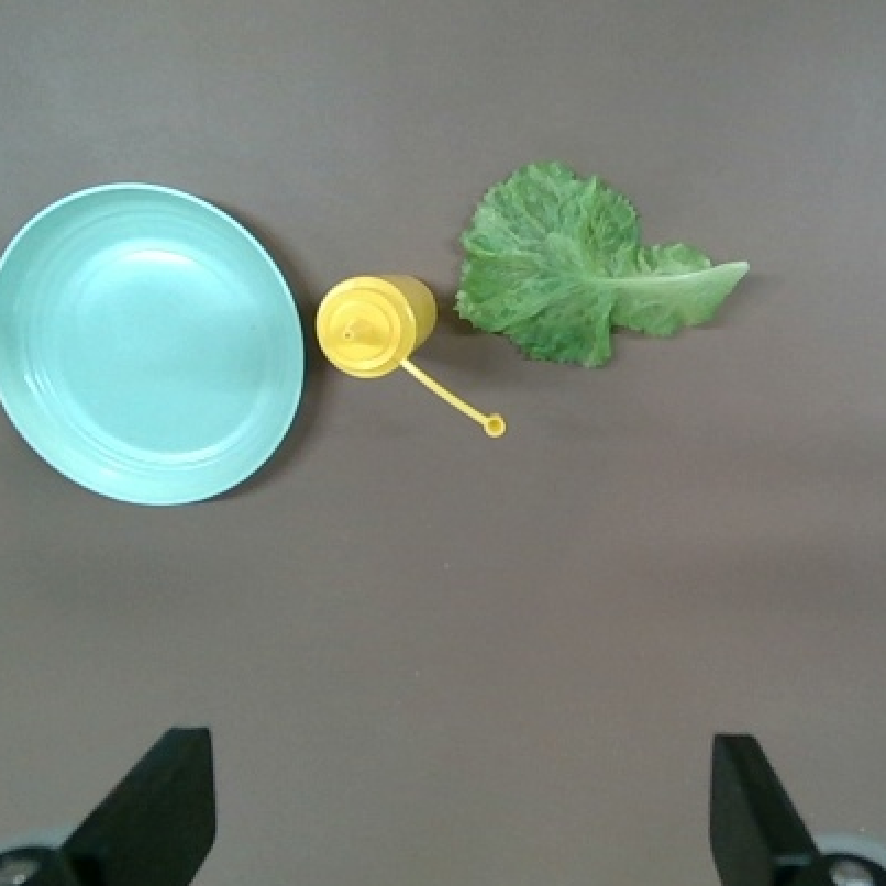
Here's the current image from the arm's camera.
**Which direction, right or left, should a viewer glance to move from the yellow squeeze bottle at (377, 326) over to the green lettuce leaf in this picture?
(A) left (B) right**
(B)

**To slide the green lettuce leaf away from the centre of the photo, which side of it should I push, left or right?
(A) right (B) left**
(B)

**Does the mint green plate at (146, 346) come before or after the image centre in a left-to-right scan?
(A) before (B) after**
(A)

